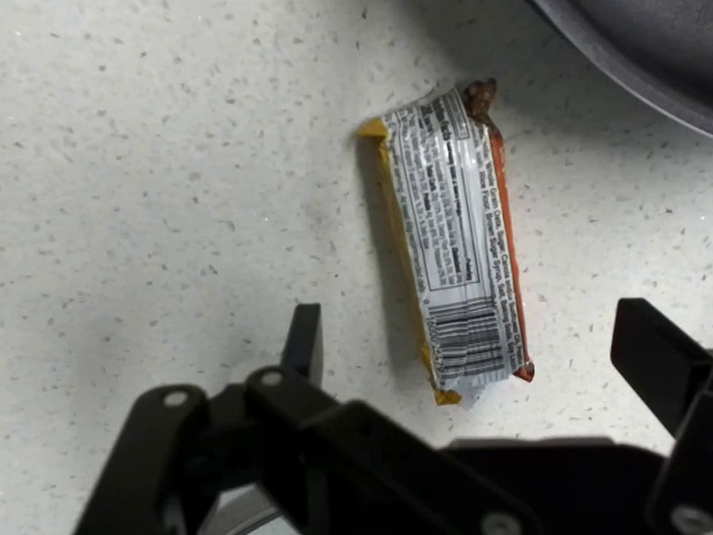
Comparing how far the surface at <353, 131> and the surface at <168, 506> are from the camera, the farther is the surface at <353, 131>.
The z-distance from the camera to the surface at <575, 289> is 221 mm.
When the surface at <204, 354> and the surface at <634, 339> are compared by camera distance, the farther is the surface at <204, 354>.
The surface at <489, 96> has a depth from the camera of 176 mm.
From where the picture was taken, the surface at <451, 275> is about 190 mm away.
